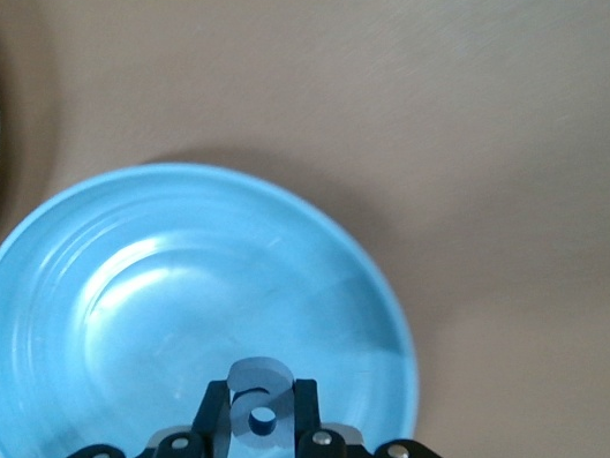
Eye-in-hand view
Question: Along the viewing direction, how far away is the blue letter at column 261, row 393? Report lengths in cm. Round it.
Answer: The depth is 15 centimeters.

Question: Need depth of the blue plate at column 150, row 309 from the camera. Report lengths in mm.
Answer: The camera is 210 millimeters from the blue plate at column 150, row 309.

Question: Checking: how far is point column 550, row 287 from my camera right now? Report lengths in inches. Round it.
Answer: About 8 inches.

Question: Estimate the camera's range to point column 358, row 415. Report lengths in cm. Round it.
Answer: It's about 21 centimeters away.

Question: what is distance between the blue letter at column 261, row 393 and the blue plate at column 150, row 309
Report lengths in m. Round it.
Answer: Around 0.09 meters.

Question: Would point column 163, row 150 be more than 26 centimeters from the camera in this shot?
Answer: No

